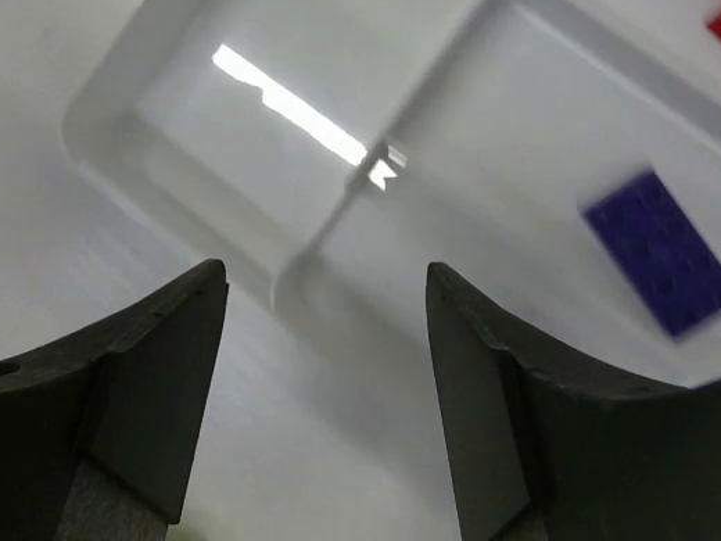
Does the purple brick at (639, 221) have to move left or right to be centred horizontally in the picture? left
Does the width of the purple brick at (639, 221) fall short of 6 cm? True or false? true
